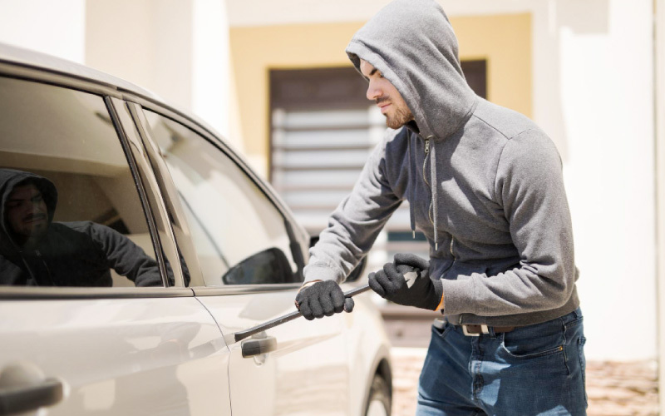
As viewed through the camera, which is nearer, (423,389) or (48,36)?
(423,389)

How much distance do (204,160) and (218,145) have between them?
6.70ft

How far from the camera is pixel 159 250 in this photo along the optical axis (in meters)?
1.74

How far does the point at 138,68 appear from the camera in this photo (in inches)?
232

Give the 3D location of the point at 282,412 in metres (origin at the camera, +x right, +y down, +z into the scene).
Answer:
(-0.14, 0.57, 1.96)

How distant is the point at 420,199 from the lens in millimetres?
2133

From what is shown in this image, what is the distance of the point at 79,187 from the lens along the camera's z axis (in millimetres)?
1717

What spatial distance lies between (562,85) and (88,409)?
226 inches

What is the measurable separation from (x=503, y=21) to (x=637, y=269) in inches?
103

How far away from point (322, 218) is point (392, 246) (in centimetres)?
78

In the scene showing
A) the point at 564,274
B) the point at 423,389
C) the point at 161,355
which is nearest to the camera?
the point at 161,355

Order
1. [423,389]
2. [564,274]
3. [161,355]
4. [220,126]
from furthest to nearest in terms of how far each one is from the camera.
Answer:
[220,126] > [423,389] > [564,274] > [161,355]

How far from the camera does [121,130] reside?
1729 mm

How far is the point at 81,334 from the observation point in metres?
1.29

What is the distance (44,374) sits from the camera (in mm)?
1179

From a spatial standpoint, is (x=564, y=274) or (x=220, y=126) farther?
(x=220, y=126)

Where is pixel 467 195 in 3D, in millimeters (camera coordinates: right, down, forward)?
(383, -37, 1986)

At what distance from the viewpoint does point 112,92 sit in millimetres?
1719

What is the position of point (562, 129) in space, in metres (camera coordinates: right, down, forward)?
(2.03, -0.69, 6.20)

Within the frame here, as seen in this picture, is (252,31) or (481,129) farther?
(252,31)

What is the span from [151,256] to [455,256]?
88 centimetres

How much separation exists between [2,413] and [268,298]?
1.13 m

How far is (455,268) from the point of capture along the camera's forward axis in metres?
2.05
